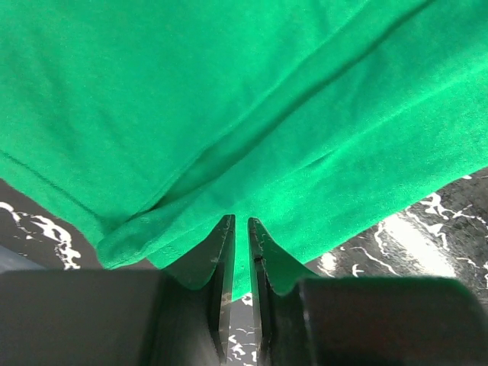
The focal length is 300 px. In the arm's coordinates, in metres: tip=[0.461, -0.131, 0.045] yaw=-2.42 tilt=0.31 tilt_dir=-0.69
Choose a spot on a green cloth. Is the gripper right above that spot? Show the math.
Green cloth: at (156, 118)
Where the gripper would land: (243, 204)
Offset right in the image ~ -0.045 m
Offset up in the image ~ 0.044 m
Image right, in the arm's axes = (cos(yaw), sin(yaw)) = (cos(-2.42), sin(-2.42)) = (-0.751, -0.661)
Image up, in the arm's axes = (-sin(yaw), cos(yaw)) = (0.661, -0.751)
Move = offset right * image right + offset up * image up = -0.045 * (-0.751, -0.661) + 0.044 * (0.661, -0.751) = (0.063, -0.003) m
New position = tip + move = (0.461, -0.131) + (0.063, -0.003) = (0.524, -0.134) m
Distance to move = sqrt(0.063**2 + (-0.003)**2) = 0.063 m
Lined up (within 0.02 m)? 0.063 >= 0.02, so no
